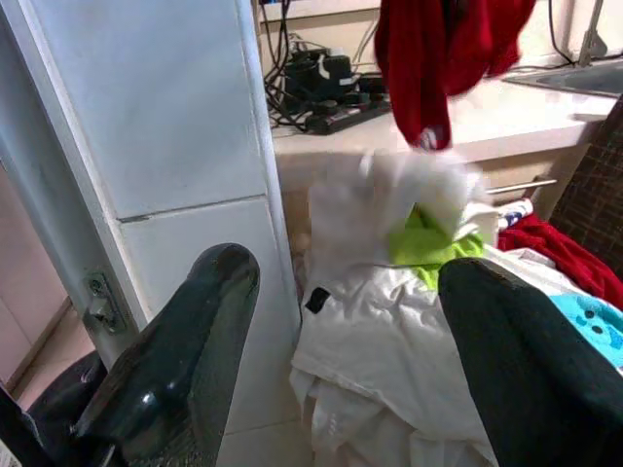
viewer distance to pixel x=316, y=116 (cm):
74.2
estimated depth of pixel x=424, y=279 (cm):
38.9
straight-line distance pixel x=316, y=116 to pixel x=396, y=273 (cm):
43.8
